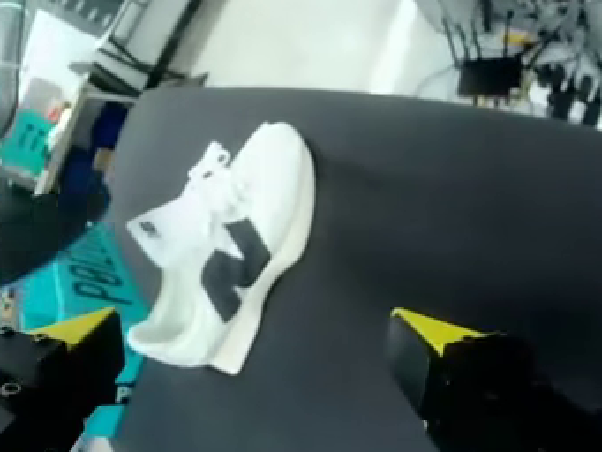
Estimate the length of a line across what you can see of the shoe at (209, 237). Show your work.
Physical size ~ 14.3 cm
Endpoints: (155, 208), (280, 274)
Size in the image = sqrt((280 - 155)**2 + (274 - 208)**2) = 141 px
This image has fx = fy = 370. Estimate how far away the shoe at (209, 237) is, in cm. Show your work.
Depth = focal length * physical size / size in the image = 370 * 14.3 / 141 = 37.5 cm
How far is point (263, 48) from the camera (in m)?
2.179
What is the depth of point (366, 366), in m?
0.275
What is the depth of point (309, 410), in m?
0.296
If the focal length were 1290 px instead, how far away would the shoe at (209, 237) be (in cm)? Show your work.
Depth = focal length * physical size / size in the image = 1290 * 14.3 / 141 = 130.8 cm
